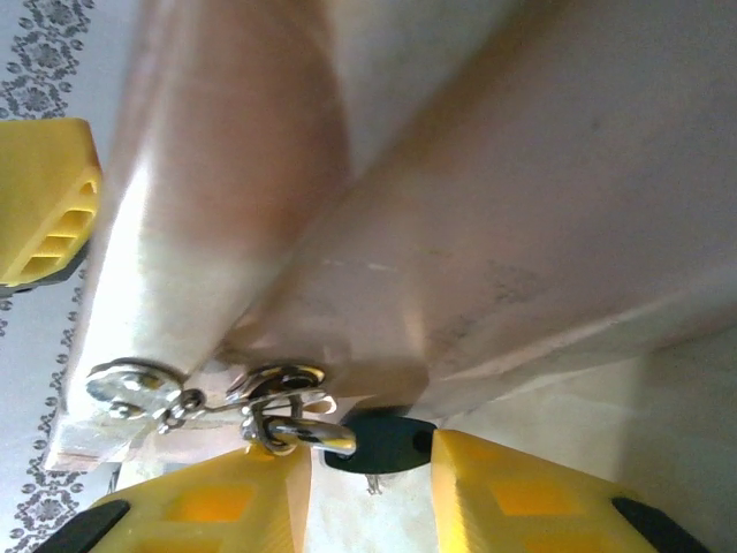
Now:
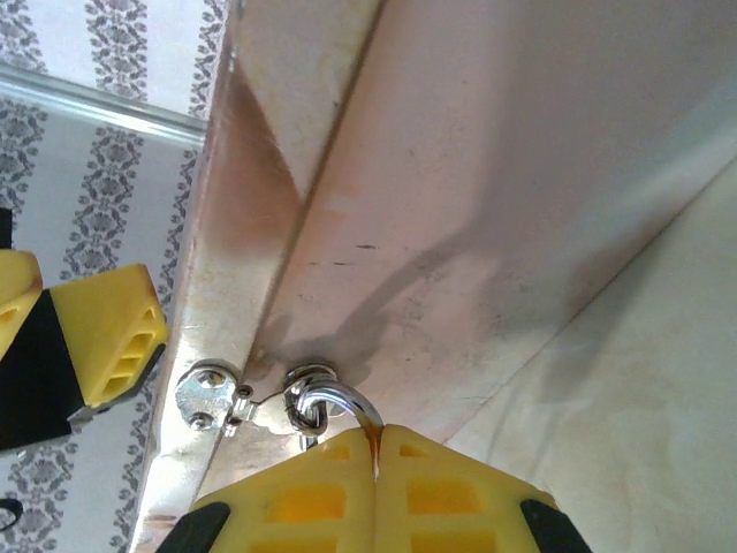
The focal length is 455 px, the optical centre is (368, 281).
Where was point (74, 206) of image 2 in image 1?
[13, 29]
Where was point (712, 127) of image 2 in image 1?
out of view
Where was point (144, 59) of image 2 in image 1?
out of view
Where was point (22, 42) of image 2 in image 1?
out of view
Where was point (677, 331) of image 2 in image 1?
out of view
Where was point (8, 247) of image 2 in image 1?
out of view
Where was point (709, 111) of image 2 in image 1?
out of view
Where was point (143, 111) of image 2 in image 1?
out of view
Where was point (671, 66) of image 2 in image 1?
out of view
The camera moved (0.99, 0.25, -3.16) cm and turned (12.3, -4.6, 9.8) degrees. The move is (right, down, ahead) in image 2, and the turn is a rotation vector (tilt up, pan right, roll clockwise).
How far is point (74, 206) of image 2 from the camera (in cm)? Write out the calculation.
Same point in image 1: (13, 29)
Lens distortion: small
Without the rotation = (13, 29) rotated by (-12.3, 4.6, -9.8) degrees = (66, 205)
Parallax in x = 66 - 74 = -8 px, too small to triangulate
Depth ~ 68.6 cm
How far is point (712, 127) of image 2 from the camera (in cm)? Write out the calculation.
Same point in image 1: out of view, so can't triangulate
Depth ~ 7.5 cm
